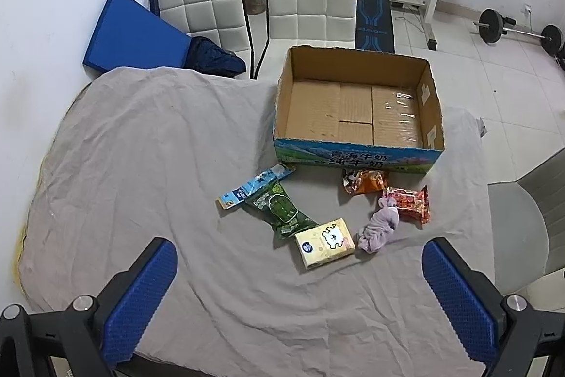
How wide does the yellow tissue pack at (x=325, y=243) measure?
My estimate is 0.090 m.
What's the camera's distance to the red snack bag at (x=411, y=202)?
The camera is 0.531 m from the red snack bag at (x=411, y=202).
camera to the green packet at (x=271, y=199) distance pls
Its depth is about 0.542 m.
